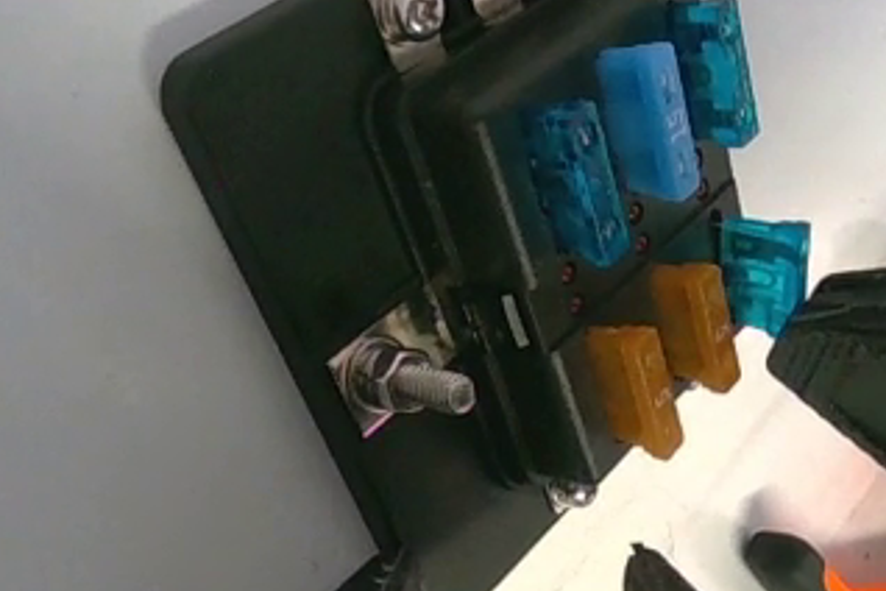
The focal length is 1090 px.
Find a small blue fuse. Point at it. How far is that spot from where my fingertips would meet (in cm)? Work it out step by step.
Where the fingertips would meet: pixel (473, 563), depth: about 15.0 cm
Small blue fuse: pixel (706, 29), depth: about 13.6 cm
Forward = object depth - fingertip depth = 13.6 - 15.0 = -1.4 cm
Right of the fingertips: about 3.0 cm
Down from the fingertips: about -6.8 cm
Straight-line distance = sqrt(forward^2 + right^2 + down^2) = sqrt((-1.4)^2 + 3.0^2 + (-6.8)^2) = 7.6 cm
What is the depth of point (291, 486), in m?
0.136
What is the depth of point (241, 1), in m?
0.117
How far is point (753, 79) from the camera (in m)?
0.190
